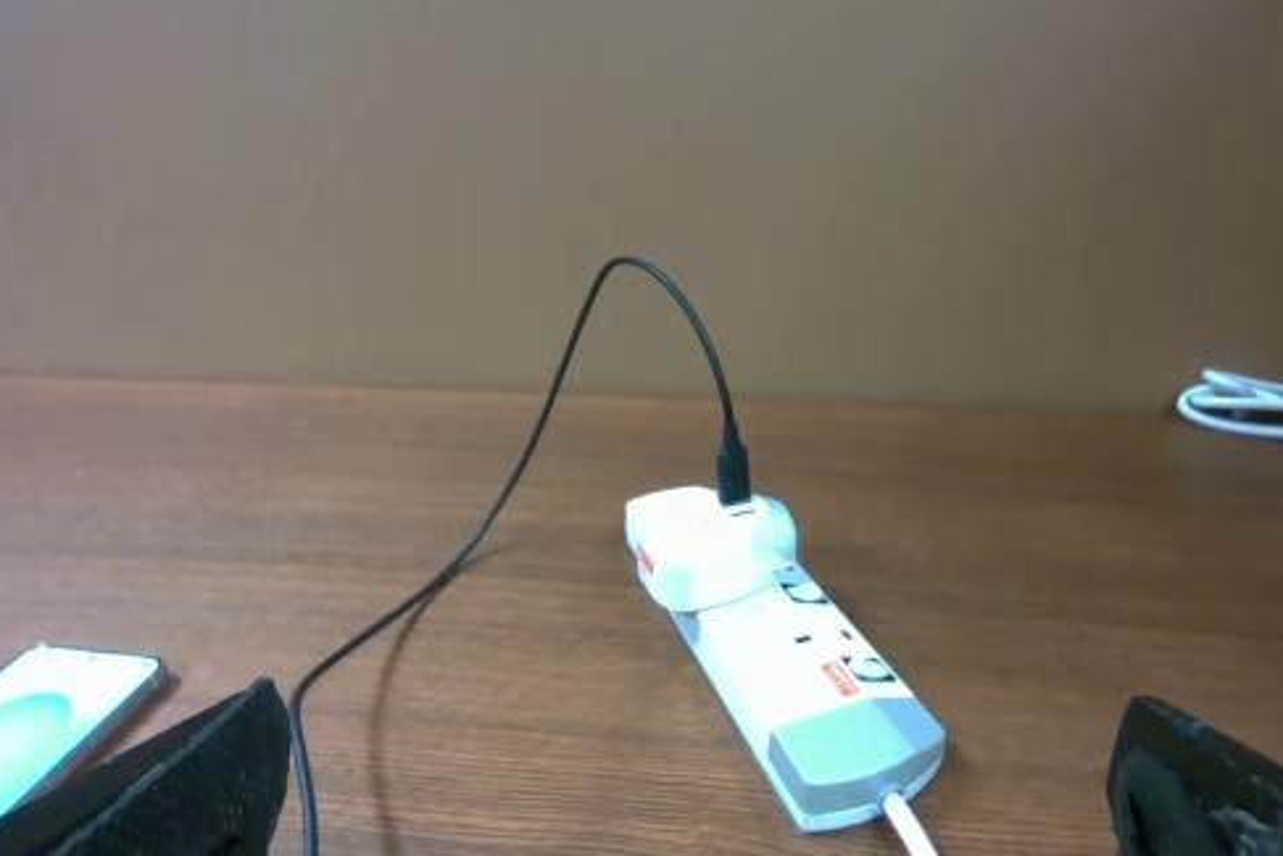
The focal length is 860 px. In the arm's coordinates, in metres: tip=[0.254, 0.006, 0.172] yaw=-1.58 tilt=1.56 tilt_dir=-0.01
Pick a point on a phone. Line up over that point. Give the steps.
Phone: pixel (32, 722)
Spot straight below the gripper: below the image
Offset right in the image ~ -0.263 m
Offset up in the image ~ 0.176 m
Image right, in the arm's axes = (cos(yaw), sin(yaw)) = (cos(-1.58), sin(-1.58)) = (-0.009, -1.000)
Image up, in the arm's axes = (-sin(yaw), cos(yaw)) = (1.000, -0.009)
Move = offset right * image right + offset up * image up = -0.263 * (-0.009, -1.000) + 0.176 * (1.000, -0.009) = (0.178, 0.261) m
New position = tip + move = (0.254, 0.006) + (0.178, 0.261) = (0.432, 0.267) m
Distance to move = sqrt(0.178**2 + 0.261**2) = 0.316 m
Lined up before moving (within 0.02 m)? 0.316 >= 0.02, so no
